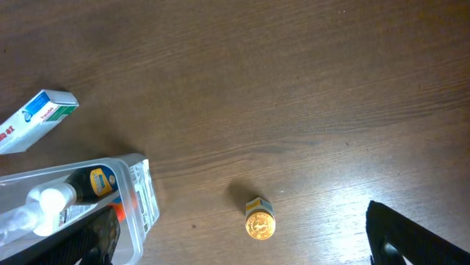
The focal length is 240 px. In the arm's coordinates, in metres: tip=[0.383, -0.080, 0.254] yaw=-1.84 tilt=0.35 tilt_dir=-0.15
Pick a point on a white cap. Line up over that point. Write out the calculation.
White cap: pixel (57, 198)
Where the gripper would land: (241, 141)
Gap right in the picture: about -0.197 m
Gap up in the picture: about -0.051 m
Picture right, in the arm's axes = (cos(yaw), sin(yaw)) = (cos(-1.84), sin(-1.84)) = (-0.266, -0.964)
Picture up, in the arm's axes = (-sin(yaw), cos(yaw)) = (0.964, -0.266)
Move = gap right * picture right + gap up * picture up = -0.197 * (-0.266, -0.964) + (-0.051) * (0.964, -0.266) = (0.003, 0.203) m
New position = tip + move = (0.383, -0.080) + (0.003, 0.203) = (0.386, 0.123) m
Length of the move = sqrt(0.003^2 + 0.203^2) = 0.203 m
Lined up to begin with (within 0.02 m)? 0.203 >= 0.02, so no
